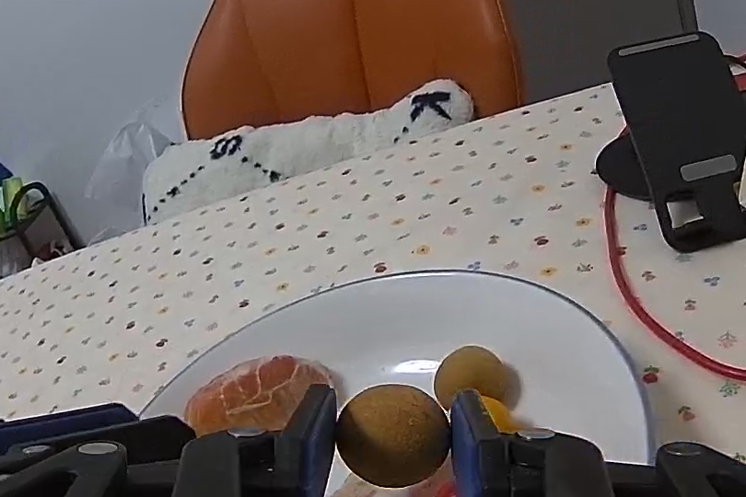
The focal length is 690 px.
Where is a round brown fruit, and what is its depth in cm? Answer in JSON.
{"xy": [390, 429], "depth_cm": 13.0}
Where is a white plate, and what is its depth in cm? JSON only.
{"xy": [375, 329], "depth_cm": 29.4}
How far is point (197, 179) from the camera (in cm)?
81.8
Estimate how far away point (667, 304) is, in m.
0.28
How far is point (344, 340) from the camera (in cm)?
29.7
